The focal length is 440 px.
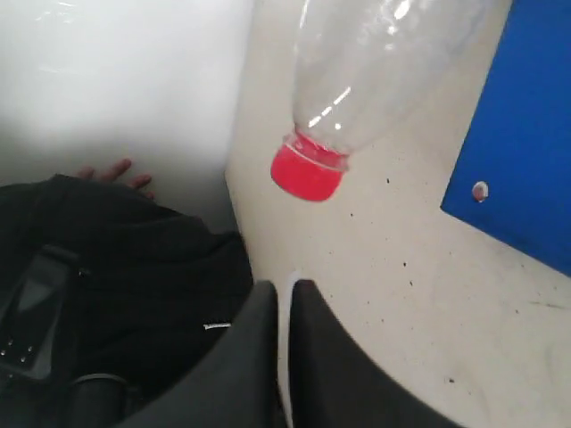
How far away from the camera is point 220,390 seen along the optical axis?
0.224 ft

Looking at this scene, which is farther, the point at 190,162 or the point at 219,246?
the point at 190,162

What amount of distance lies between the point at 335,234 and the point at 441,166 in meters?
0.124

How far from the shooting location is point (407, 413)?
62 mm

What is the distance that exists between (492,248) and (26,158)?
2.243 ft

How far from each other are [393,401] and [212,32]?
0.651m

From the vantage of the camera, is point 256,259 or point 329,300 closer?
point 329,300

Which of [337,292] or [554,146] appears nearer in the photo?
[554,146]

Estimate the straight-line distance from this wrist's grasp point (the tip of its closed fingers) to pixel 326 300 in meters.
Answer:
0.216

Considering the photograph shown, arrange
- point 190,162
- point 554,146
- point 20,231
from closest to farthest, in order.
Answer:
1. point 554,146
2. point 20,231
3. point 190,162

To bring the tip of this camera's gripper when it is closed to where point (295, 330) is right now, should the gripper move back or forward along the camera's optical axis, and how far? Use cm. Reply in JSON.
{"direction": "back", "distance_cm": 2.8}

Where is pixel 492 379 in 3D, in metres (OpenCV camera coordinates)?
(0.083, 0.073, 0.176)

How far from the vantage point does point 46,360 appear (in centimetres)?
35.9

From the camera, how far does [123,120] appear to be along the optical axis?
67.6cm

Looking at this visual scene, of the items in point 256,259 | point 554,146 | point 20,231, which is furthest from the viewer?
point 256,259

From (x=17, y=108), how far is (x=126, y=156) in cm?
15.9

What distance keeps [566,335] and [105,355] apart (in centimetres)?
35.7

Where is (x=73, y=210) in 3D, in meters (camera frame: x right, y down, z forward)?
(-0.225, 0.017, 0.473)

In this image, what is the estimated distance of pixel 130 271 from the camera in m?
0.440

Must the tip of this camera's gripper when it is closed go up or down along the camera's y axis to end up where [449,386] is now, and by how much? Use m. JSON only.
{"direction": "down", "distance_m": 0.054}

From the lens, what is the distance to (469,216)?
0.167m

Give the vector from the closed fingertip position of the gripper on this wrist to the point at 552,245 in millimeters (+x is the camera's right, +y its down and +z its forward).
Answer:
(82, -17, 14)

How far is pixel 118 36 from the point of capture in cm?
61.5

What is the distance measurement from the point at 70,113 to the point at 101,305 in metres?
0.361

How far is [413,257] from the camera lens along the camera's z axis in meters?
0.233

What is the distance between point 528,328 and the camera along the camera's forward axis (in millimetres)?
163

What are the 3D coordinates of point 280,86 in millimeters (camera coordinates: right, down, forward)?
(-4, -125, 502)
